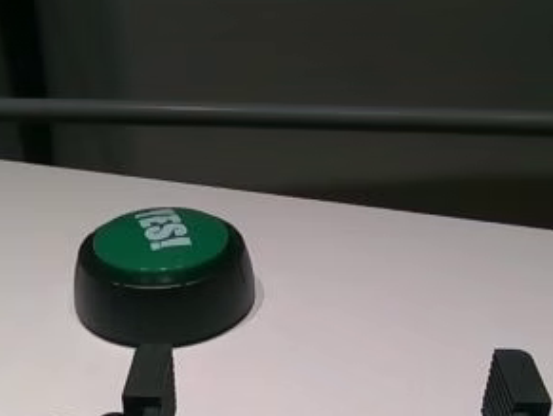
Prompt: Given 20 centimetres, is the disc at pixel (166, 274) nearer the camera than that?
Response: no

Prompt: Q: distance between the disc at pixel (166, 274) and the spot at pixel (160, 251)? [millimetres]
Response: 14 millimetres

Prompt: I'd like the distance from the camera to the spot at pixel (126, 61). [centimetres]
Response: 91.1 centimetres

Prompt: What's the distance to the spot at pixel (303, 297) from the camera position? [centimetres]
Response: 36.6 centimetres

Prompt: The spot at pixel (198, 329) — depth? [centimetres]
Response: 32.7 centimetres

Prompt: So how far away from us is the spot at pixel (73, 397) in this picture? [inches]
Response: 11.7 inches

